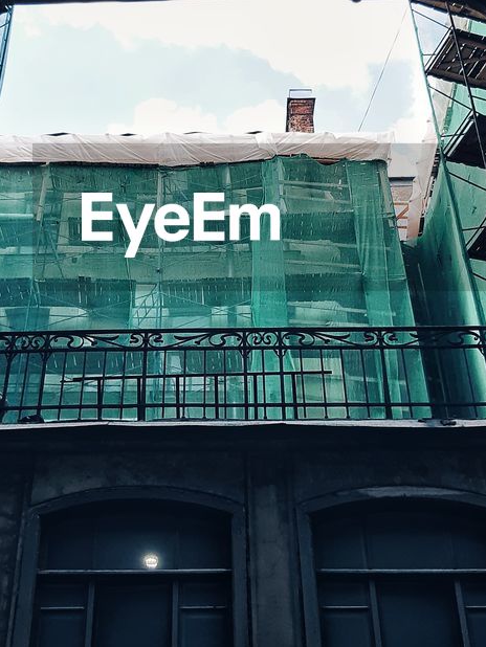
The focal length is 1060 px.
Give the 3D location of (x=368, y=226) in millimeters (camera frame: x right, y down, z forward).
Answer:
(2465, -1926, 21100)

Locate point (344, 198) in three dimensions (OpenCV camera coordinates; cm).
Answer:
(207, -257, 2180)

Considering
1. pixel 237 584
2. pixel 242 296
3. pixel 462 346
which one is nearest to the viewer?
pixel 237 584

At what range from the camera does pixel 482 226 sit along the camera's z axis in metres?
17.7

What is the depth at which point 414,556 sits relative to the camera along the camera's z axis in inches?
375

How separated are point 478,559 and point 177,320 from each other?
11.1 metres

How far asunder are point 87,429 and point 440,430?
315 centimetres

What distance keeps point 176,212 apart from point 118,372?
5003mm

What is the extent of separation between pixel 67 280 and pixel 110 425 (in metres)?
11.0

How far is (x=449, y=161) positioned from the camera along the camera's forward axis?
19982 mm

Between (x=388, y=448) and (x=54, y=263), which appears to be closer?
(x=388, y=448)

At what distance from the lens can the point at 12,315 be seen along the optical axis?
19268 mm

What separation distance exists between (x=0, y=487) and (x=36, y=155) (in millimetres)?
15852

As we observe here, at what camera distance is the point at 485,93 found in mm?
21232

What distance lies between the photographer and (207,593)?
30.6ft

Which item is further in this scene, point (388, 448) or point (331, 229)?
point (331, 229)

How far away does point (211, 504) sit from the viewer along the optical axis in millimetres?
9517

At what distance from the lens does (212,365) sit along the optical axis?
1745 cm

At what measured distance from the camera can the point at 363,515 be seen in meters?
9.71

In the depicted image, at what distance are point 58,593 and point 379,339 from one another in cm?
393

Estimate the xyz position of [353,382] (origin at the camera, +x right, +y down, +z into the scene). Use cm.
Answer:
(179, 94, 1769)

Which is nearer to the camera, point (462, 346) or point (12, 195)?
point (462, 346)

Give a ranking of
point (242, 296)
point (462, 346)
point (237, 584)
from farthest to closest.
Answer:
point (242, 296) > point (462, 346) > point (237, 584)
